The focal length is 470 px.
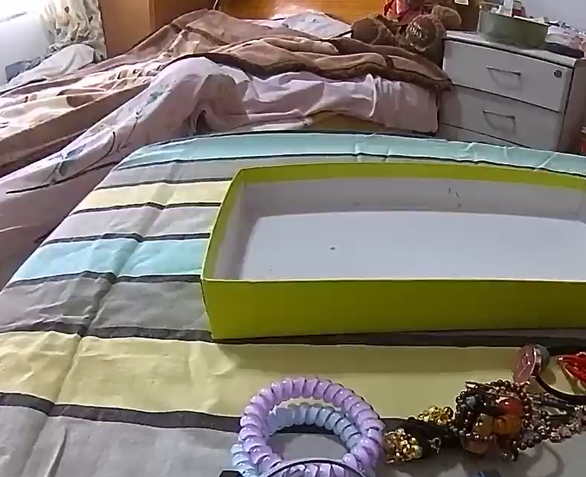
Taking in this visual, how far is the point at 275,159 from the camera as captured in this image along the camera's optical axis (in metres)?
0.44

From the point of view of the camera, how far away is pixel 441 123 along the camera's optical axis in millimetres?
1406

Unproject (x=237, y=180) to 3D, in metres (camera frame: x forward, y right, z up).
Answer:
(0.329, -0.039, 0.042)

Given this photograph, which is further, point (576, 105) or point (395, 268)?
point (576, 105)

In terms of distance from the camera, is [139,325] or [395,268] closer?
[139,325]

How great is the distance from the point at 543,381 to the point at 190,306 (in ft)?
0.61

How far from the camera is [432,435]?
156mm

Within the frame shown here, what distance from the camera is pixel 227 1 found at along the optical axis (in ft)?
7.61

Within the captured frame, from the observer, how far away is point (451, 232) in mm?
307

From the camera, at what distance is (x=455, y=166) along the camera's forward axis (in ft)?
1.11

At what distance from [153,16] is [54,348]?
2.40 metres

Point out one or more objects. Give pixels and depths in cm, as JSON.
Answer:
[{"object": "yellow-green tray", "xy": [444, 304], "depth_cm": 21.0}, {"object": "striped cloth", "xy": [66, 375], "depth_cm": 20.8}]

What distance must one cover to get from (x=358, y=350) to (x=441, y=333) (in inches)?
1.76

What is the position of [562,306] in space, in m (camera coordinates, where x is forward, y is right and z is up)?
(0.208, 0.137, -0.029)

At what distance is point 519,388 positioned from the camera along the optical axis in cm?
16.6

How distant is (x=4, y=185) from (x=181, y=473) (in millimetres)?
622

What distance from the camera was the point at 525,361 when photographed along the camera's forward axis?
7.28 inches

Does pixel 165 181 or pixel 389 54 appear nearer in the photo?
pixel 165 181
